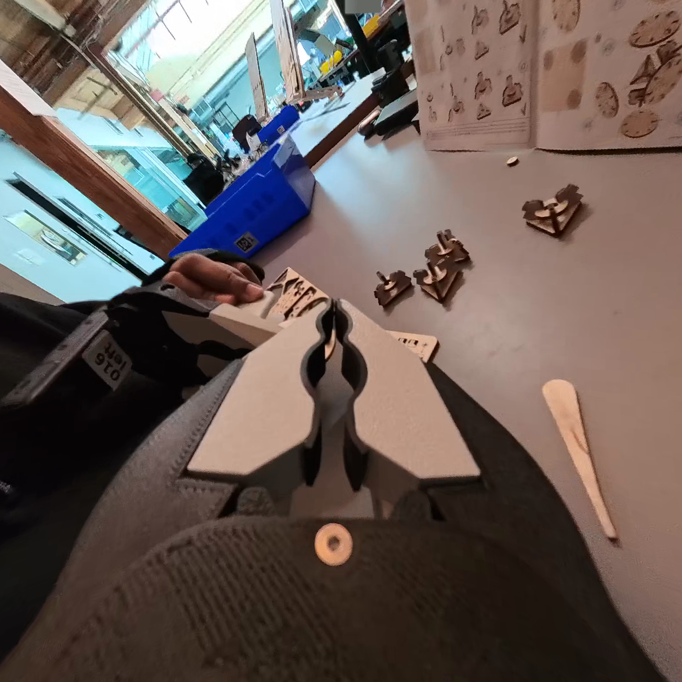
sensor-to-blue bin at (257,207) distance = 52.3cm
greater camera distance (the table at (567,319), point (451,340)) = point (451,340)
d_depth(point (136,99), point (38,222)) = 99.7cm
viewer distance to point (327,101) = 129.7cm
